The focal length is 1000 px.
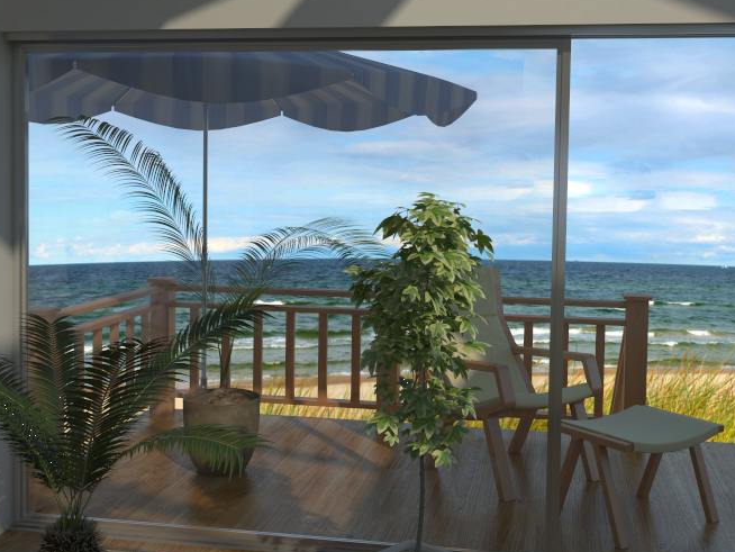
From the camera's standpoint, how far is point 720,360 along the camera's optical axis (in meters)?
9.87

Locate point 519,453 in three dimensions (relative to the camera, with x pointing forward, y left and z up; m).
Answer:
(3.75, -0.57, -0.66)

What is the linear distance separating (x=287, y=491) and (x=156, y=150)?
1.43 m

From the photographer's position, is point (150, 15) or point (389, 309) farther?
point (150, 15)

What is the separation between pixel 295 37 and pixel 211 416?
1.51 meters

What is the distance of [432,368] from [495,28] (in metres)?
1.26

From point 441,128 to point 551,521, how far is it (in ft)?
4.95

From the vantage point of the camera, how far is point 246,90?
3.82 m

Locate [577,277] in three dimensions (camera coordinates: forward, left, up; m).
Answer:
(10.05, -2.12, -0.01)

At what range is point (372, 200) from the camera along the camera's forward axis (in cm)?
376

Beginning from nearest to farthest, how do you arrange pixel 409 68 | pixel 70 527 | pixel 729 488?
pixel 70 527 → pixel 409 68 → pixel 729 488

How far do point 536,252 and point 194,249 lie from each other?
4.35 feet

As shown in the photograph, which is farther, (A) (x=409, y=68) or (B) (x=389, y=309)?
(A) (x=409, y=68)

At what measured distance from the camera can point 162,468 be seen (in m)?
4.04

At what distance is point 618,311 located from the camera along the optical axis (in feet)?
32.9

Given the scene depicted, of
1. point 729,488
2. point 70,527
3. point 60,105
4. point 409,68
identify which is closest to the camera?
point 70,527

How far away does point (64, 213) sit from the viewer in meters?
4.02

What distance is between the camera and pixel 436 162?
12.1ft

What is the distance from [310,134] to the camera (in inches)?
149

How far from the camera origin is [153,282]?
397 cm

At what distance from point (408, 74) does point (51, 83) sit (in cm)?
145

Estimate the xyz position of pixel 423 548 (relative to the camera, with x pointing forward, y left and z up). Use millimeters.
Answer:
(3362, -185, -903)

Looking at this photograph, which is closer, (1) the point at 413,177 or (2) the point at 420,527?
(2) the point at 420,527
